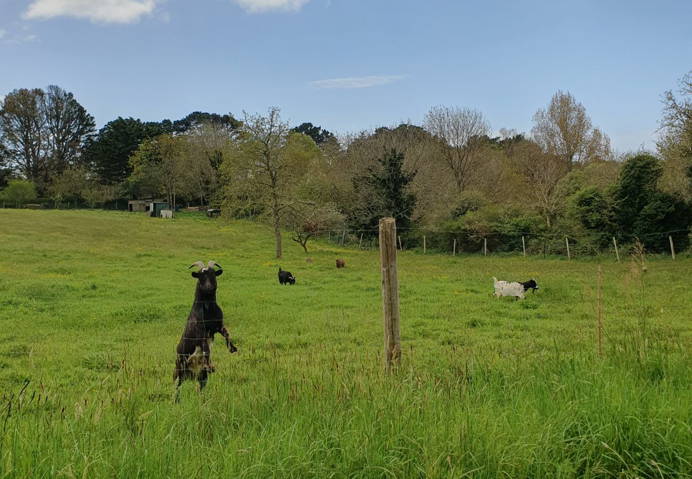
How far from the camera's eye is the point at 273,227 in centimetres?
3441

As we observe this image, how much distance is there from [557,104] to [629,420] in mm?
52971

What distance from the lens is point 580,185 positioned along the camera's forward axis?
36906 mm

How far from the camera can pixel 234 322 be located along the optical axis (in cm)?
1250

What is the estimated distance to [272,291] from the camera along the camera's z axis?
1820 centimetres

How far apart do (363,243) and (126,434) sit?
3922 cm

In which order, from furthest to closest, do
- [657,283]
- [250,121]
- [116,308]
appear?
[250,121] → [657,283] → [116,308]

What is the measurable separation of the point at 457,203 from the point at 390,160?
291 inches

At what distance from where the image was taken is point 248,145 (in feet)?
113

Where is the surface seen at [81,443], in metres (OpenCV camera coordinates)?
(-1.76, 1.35, 3.10)

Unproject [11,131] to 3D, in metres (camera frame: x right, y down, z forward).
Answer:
(-49.60, -16.09, 69.25)

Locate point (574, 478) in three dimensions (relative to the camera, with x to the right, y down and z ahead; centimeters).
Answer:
(147, 153, 299)

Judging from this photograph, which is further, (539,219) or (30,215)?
(30,215)

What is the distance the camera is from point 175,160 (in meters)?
65.9

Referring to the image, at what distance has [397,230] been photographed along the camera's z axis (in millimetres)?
41875

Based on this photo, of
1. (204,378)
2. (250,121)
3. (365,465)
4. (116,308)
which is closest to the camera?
(365,465)

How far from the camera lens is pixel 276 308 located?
1452 cm

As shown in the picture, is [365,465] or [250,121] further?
[250,121]

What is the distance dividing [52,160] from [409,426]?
82.9 meters

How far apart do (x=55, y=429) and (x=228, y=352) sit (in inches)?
204

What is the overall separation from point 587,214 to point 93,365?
100ft

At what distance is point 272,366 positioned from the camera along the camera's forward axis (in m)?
5.33

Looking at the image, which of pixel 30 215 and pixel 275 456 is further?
pixel 30 215
